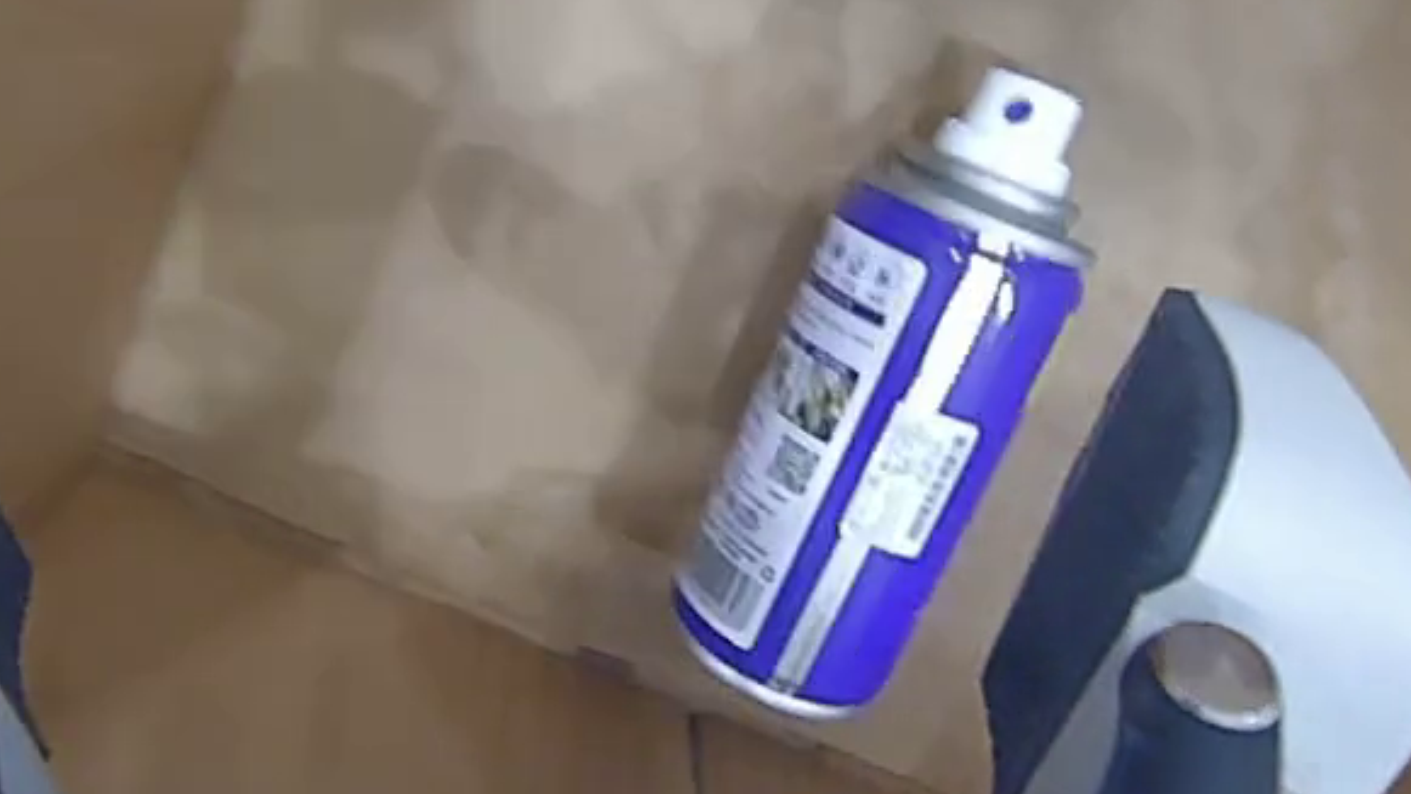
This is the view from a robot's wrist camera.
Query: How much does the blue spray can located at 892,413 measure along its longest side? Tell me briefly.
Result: The overall length of the blue spray can located at 892,413 works out to 4.6 inches.
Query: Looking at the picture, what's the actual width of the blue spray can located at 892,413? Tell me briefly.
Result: The real-world width of the blue spray can located at 892,413 is close to 1.7 inches.
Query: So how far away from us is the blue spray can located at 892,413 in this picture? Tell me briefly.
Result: The camera sees the blue spray can located at 892,413 at a depth of 7.6 inches.
